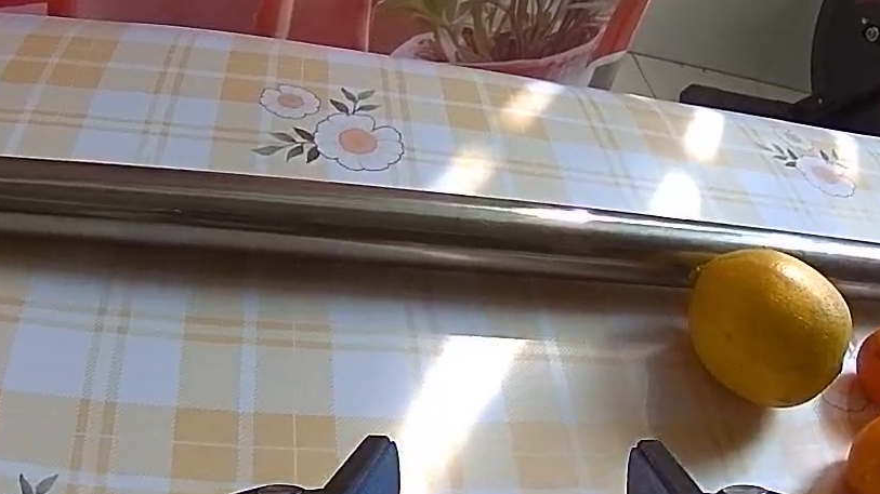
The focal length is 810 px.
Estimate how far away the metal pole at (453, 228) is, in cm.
28.8
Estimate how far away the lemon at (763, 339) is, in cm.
28.8
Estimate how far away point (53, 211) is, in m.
0.24
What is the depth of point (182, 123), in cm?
31.8
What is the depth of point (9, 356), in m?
0.22
